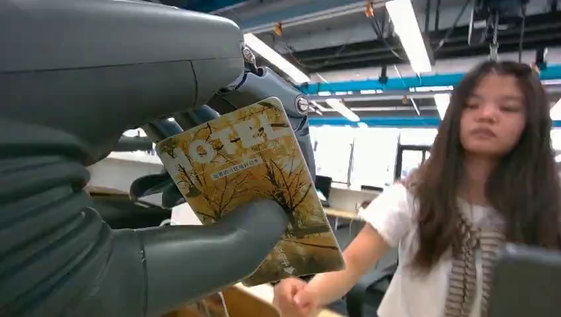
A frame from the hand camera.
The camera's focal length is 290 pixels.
By my estimate, point (444, 86) is 323 cm from the camera.
